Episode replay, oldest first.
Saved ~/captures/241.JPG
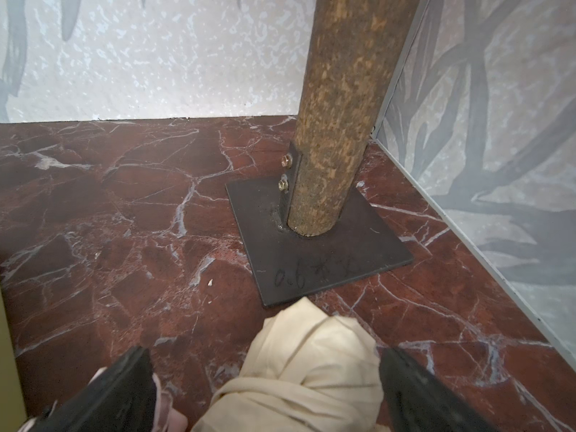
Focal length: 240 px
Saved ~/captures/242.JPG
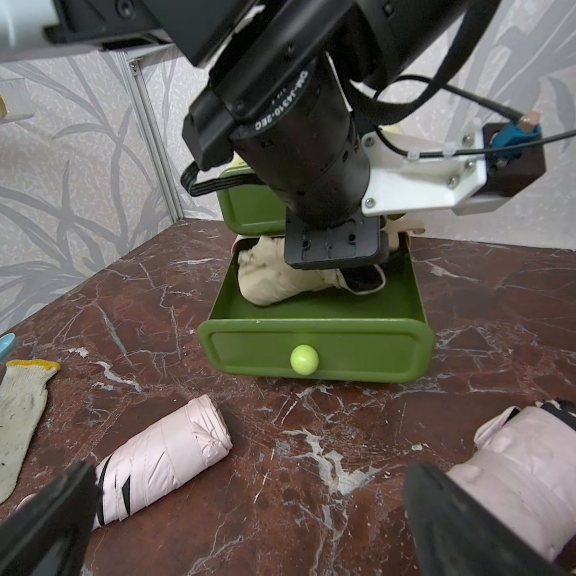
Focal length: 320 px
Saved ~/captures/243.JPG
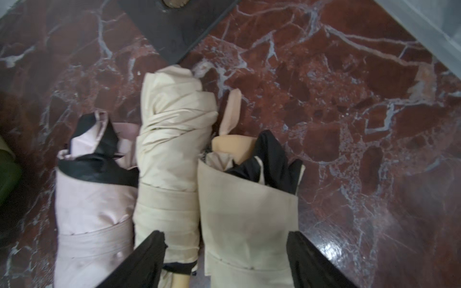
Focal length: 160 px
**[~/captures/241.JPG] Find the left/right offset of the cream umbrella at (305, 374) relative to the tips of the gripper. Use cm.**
I'd say 1.7 cm to the right.

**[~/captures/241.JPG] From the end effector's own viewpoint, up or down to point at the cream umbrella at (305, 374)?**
Down, as the camera sees it.

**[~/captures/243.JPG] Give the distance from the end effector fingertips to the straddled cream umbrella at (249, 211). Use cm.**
Estimated at 2.1 cm.

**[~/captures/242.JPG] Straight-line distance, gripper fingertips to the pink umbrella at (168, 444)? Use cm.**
Around 24.0 cm to the pink umbrella at (168, 444).

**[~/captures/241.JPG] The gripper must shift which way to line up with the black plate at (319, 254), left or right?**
Right.

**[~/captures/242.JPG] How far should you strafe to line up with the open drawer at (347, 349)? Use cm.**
Approximately 8.1 cm to the right.

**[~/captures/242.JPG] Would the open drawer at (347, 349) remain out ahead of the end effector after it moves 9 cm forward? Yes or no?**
Yes.

